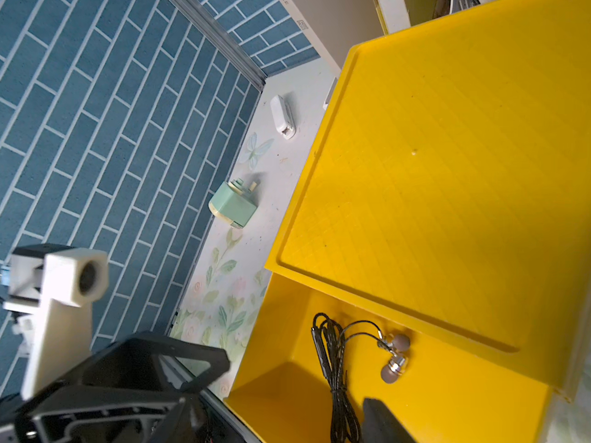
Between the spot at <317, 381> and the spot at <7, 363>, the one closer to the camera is the spot at <317, 381>.
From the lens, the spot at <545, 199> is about 159 millimeters away.
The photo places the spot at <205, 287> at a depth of 675 millimeters.
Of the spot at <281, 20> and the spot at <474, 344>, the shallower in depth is the spot at <474, 344>.
